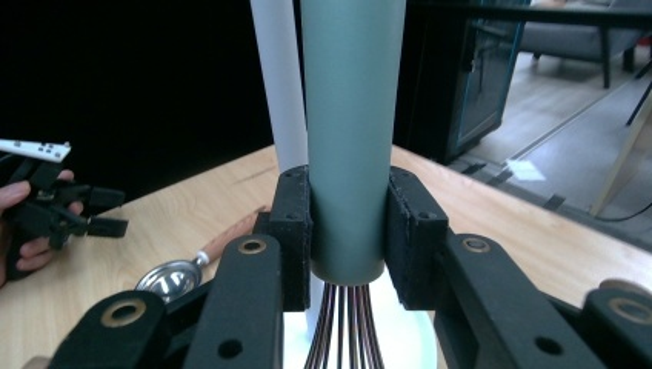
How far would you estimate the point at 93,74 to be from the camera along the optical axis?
0.873 metres

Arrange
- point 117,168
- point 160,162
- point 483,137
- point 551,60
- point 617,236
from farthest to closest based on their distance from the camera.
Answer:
point 551,60, point 483,137, point 617,236, point 160,162, point 117,168

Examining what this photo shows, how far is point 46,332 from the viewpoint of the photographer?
33.9 centimetres

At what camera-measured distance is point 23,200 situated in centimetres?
36.0

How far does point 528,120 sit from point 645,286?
208.5 centimetres

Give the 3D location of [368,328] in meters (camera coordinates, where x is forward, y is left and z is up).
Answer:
(0.094, -0.012, -0.041)

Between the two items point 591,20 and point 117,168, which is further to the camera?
point 117,168

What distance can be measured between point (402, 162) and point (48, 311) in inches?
20.07

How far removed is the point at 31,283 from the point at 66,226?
9.8cm

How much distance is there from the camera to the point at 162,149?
1.098 meters

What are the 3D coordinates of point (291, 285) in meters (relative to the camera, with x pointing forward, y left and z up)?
(0.080, 0.008, -0.024)

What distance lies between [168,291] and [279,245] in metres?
0.341

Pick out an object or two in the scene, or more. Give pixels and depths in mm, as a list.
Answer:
- green handle (351, 116): 80 mm

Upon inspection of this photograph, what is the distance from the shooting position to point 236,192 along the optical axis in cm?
52.6

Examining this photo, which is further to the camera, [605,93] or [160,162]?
[605,93]

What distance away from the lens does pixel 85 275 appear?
401 millimetres

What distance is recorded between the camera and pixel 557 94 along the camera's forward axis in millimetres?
2432

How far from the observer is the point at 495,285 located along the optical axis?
6.1 cm
